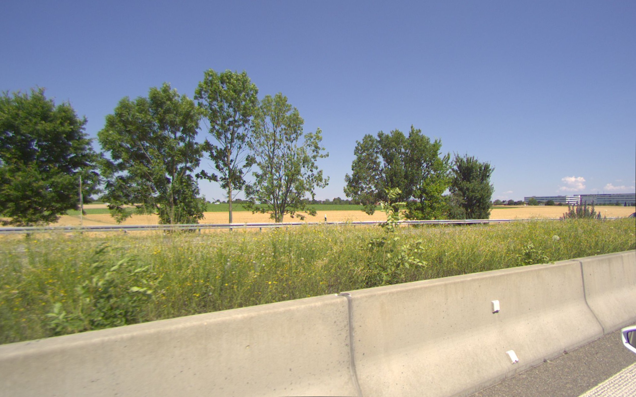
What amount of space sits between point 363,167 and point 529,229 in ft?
84.0

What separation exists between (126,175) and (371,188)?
71.3 feet

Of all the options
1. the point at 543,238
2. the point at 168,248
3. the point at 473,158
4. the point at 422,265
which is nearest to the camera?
the point at 168,248

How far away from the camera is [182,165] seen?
2564 centimetres

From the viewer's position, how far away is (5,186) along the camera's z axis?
17.3 metres

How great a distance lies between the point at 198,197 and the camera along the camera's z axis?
23512 millimetres

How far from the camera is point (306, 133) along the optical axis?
2790cm

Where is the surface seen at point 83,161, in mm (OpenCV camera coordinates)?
(-14283, -2301, 19694)

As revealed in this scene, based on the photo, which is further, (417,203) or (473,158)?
(473,158)

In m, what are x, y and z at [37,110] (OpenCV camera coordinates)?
(-15.67, -4.79, 18.06)

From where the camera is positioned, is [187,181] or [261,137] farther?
[261,137]

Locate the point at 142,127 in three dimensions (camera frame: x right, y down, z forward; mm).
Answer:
(-11587, -4606, 21234)

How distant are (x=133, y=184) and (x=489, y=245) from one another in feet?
75.5

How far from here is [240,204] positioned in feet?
88.4

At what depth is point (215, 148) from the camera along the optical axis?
2649 cm

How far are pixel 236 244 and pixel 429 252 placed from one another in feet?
7.01

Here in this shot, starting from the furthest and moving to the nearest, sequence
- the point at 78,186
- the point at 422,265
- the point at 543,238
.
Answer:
1. the point at 78,186
2. the point at 543,238
3. the point at 422,265

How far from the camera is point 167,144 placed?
21446 mm

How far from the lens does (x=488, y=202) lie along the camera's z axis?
39.1m

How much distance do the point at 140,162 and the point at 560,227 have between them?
71.9ft

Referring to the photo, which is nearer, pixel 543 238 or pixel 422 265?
pixel 422 265

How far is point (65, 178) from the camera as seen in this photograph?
1825 cm

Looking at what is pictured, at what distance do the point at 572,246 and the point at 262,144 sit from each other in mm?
24869
